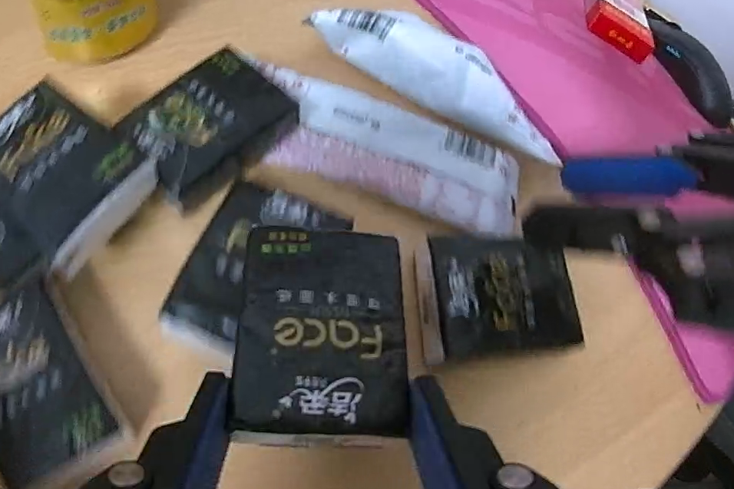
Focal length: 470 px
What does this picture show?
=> A gripper holds a black tissue pack over a wooden table scattered with more black packs, two long pale packages and a yellow container, next to a pink surface.
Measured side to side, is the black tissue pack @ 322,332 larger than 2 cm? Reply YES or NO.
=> YES
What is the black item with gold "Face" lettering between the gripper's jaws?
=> A pack of tissues
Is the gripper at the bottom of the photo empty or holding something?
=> Holding something
